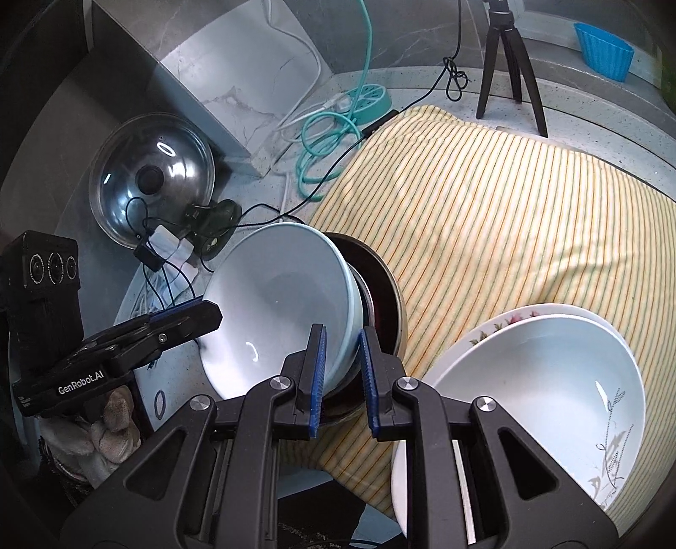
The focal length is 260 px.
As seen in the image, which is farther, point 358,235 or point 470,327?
point 358,235

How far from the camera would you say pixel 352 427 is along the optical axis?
194 mm

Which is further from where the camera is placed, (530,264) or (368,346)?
(530,264)

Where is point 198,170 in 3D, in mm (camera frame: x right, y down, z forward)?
(-318, -218, 498)

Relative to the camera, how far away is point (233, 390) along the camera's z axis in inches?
5.40

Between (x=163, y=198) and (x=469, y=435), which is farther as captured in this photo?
(x=163, y=198)

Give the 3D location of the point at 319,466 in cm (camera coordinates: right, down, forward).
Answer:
(-1.9, 18.5, 19.0)

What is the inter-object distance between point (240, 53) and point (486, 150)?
450mm

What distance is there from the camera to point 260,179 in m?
0.489

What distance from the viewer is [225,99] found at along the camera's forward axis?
368mm

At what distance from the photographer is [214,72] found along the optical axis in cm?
32.5

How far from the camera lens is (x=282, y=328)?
166 millimetres

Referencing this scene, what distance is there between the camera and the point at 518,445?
46mm

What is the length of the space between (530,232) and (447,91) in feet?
1.125

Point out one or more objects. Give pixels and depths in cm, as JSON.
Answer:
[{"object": "dark bowl", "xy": [384, 290], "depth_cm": 14.9}, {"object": "flowered plate", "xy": [477, 333], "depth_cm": 15.8}, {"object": "steel lid", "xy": [154, 174], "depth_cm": 40.2}, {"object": "blue bowl", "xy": [273, 303], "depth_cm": 16.8}, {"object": "white bowl", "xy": [545, 372], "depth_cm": 12.0}]

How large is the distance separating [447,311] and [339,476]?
17.5 cm

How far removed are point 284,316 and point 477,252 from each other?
16.7 cm

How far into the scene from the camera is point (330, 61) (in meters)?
0.461
